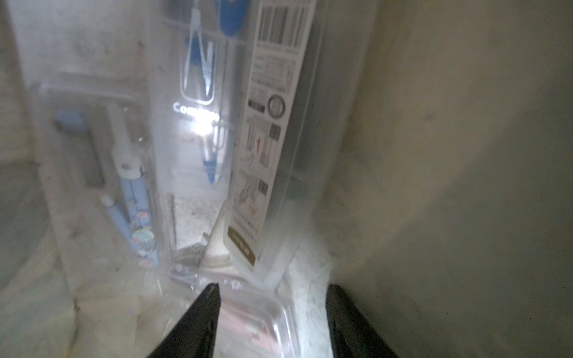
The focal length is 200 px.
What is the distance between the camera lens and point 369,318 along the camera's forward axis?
86mm

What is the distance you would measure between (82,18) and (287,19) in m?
0.092

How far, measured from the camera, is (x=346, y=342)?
71mm

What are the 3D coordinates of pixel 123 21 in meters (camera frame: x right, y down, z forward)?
(-0.067, -0.063, 0.086)

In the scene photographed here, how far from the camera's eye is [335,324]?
84 millimetres

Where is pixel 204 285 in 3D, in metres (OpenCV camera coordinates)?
(-0.053, 0.071, 0.145)

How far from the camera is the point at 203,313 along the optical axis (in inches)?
2.93

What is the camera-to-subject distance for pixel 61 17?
0.086m

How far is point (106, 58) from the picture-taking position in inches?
3.70

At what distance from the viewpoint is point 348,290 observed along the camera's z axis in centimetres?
8.9

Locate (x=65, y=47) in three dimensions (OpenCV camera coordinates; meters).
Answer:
(-0.097, -0.056, 0.091)

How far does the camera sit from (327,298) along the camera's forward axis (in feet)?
0.304

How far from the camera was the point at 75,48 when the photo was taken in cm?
9.2
